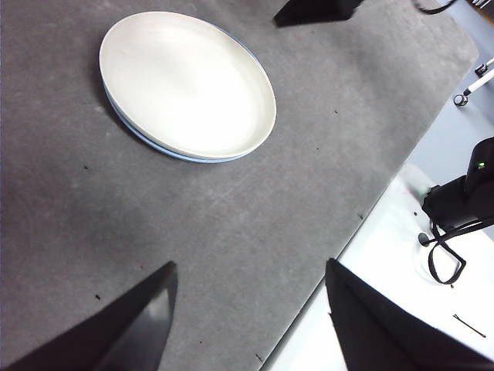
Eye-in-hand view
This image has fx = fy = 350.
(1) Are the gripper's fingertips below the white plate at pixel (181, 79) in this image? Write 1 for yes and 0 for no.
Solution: 1.
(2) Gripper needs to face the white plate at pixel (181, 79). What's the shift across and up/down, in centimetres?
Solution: 8.7 cm left / 4.3 cm up.
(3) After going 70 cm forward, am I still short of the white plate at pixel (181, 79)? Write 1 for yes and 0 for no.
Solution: 0
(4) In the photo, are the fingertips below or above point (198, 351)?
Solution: Above.
